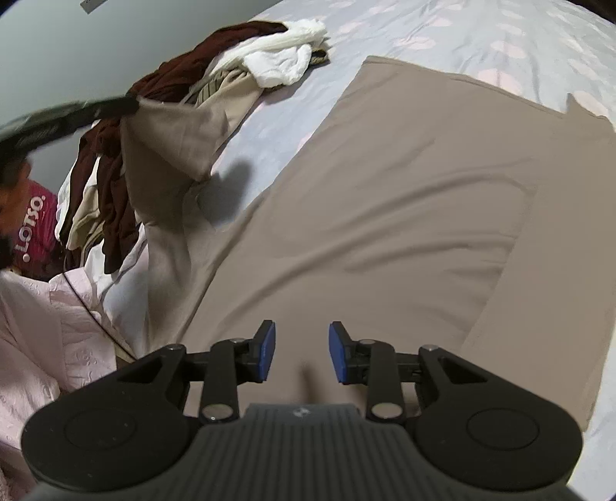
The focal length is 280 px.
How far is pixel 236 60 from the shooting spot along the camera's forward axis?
1.155ft

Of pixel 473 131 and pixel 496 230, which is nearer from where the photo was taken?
pixel 496 230

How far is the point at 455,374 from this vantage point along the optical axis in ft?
0.24

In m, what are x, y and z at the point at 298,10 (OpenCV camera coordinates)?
(-0.017, -0.694, 0.586)

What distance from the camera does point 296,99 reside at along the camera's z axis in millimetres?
343

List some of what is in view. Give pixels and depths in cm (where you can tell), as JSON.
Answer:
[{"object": "large tan garment", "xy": [385, 192], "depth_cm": 23.9}, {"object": "pink shirt", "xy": [34, 227]}, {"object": "light blue bed sheet", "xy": [481, 34]}]

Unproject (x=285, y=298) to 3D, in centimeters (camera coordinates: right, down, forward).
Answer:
(-1.5, 3.1, 23.0)

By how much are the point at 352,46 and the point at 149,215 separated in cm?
40.1

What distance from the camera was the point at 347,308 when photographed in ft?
0.69

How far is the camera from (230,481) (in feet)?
0.12

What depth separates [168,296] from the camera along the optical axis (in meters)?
0.27

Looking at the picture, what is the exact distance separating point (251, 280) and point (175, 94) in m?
0.33

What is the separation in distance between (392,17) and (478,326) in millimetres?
581

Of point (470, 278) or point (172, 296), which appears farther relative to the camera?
point (172, 296)

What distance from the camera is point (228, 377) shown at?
0.07 meters

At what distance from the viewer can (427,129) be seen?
0.827 ft

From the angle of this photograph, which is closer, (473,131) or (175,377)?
(175,377)

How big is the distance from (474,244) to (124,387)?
0.23 m
